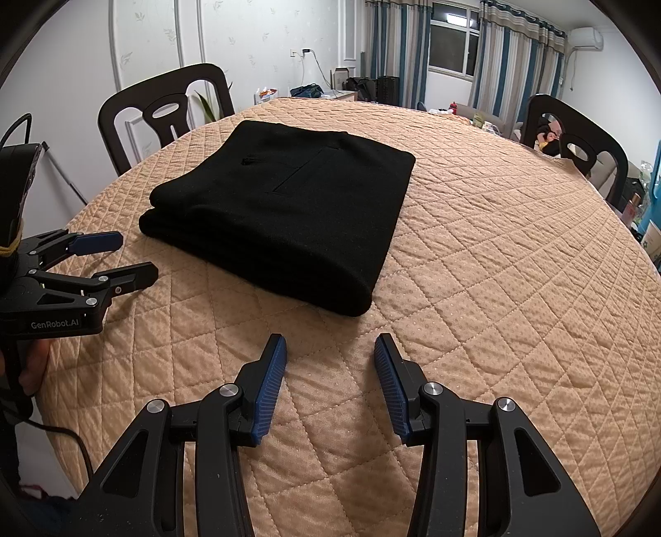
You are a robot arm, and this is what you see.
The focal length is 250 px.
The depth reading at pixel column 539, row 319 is 13 cm.
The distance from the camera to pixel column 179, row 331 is 13 cm.
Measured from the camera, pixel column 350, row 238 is 14 cm away.
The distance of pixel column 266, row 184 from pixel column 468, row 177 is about 23 cm.
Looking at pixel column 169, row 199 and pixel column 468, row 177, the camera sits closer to pixel column 169, row 199.
